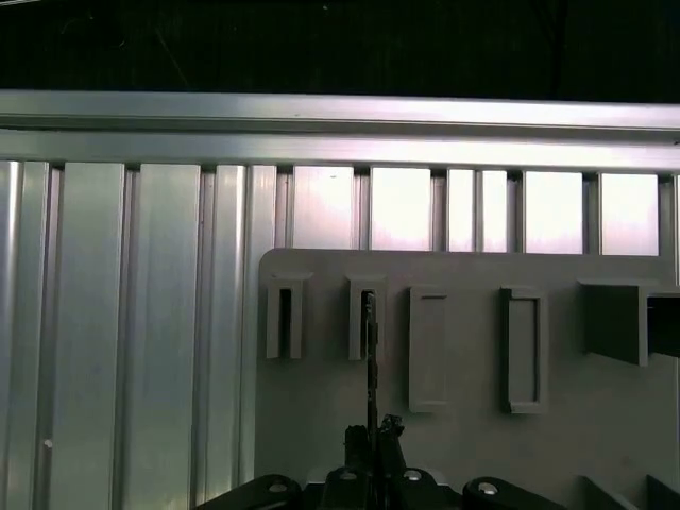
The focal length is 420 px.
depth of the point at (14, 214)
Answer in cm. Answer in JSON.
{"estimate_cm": 21.4}

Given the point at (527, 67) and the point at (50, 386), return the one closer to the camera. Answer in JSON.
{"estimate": "point at (50, 386)"}

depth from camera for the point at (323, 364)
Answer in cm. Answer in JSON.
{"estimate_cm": 20.5}

